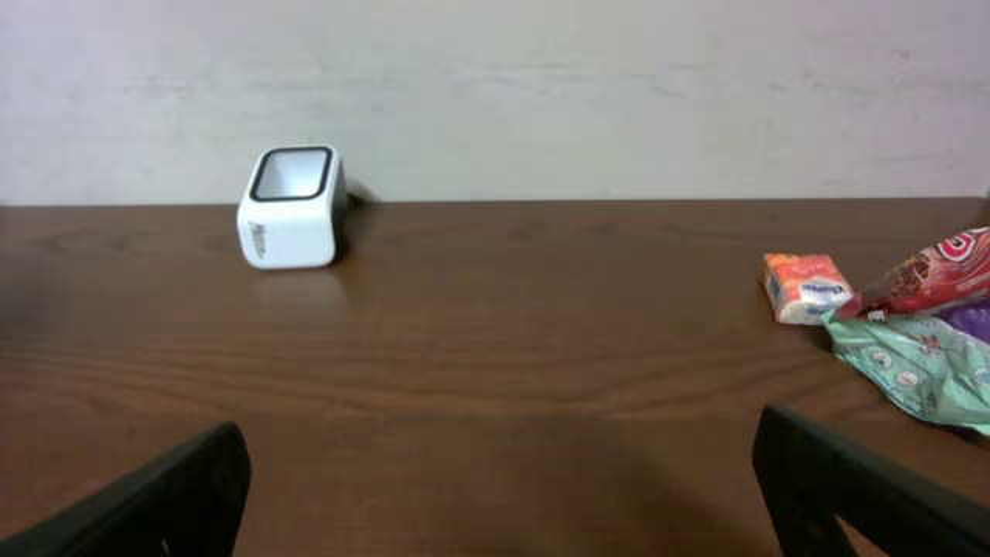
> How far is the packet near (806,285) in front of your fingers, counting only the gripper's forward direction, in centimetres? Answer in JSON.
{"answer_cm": 28.3}
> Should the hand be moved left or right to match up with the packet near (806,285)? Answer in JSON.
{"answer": "right"}
